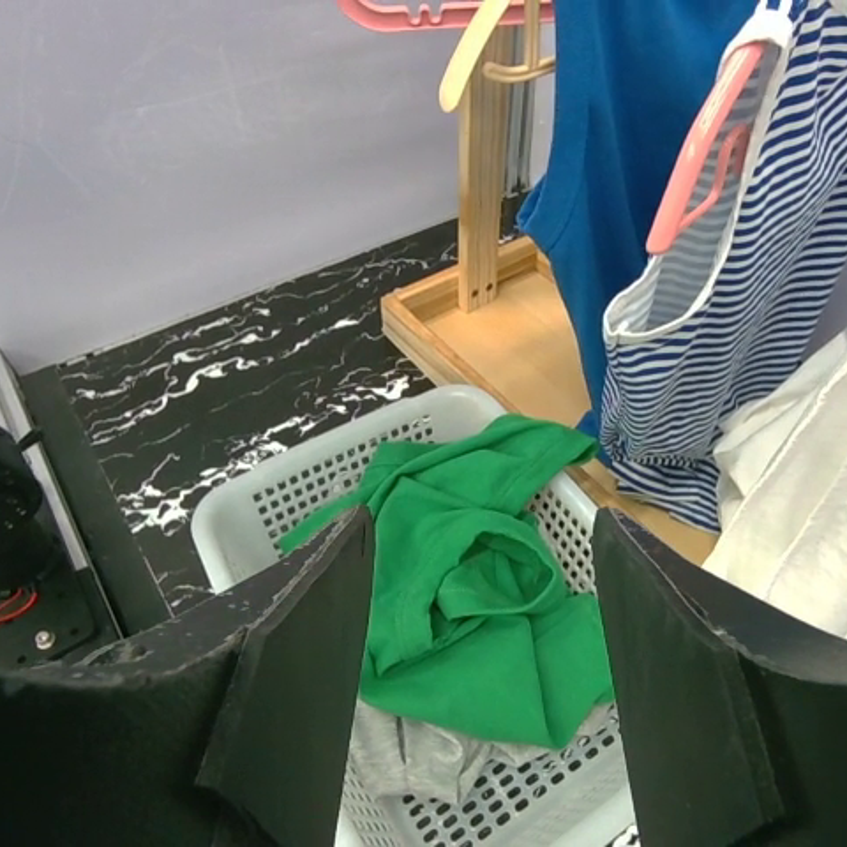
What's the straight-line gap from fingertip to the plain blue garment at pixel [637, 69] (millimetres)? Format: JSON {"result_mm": 342}
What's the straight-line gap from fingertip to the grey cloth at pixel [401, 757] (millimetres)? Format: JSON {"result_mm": 384}
